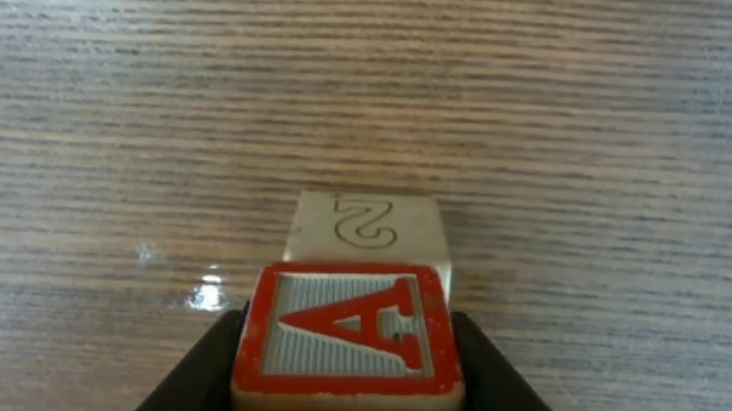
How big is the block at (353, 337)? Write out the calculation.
Physical size: about 2.9 cm
Edges: (243, 335), (452, 339)
Size in pixels = sqrt((452 - 243)^2 + (339 - 335)^2) = 209 px
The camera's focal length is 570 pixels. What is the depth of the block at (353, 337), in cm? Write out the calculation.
Depth = focal length * physical size / size in pixels = 570 * 2.9 / 209 = 7.9 cm
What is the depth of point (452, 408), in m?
0.070
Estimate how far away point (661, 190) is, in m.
0.126
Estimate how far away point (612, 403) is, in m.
0.144
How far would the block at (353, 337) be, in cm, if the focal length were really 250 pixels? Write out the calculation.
Depth = focal length * physical size / size in pixels = 250 * 2.9 / 209 = 3.5 cm
